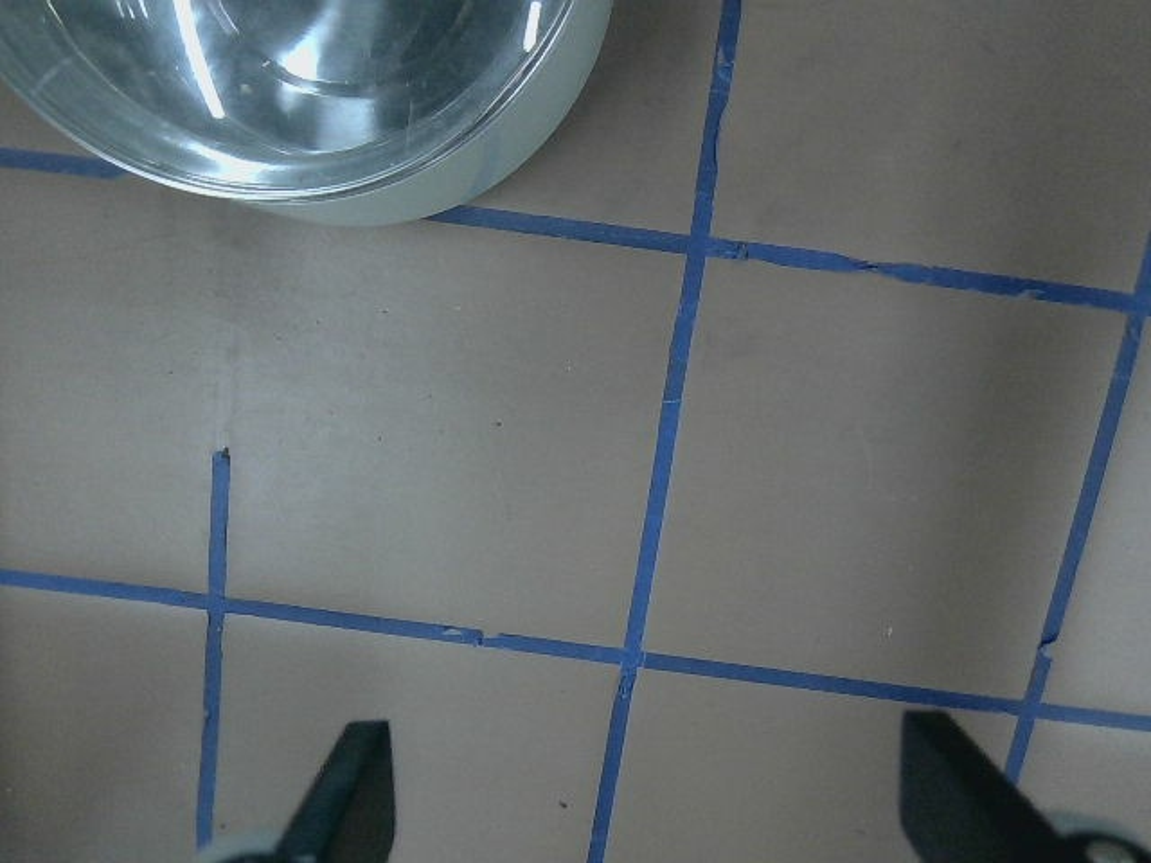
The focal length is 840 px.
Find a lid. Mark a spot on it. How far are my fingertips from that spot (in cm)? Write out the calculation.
Where the fingertips would meet: pixel (640, 732), depth ≈ 16.0 cm
Lid: pixel (258, 99), depth ≈ 38.0 cm
Ahead = object depth - fingertip depth = 38.0 - 16.0 = 22.0 cm
Right of the fingertips ≈ -15.8 cm
Down from the fingertips ≈ -20.9 cm
Straight-line distance = √(ahead² + right² + down²) = √(22.0² + (-15.8)² + (-20.9)²) = 34.2 cm
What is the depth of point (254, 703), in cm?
50.2
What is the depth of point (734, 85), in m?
0.421
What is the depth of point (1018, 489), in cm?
46.1
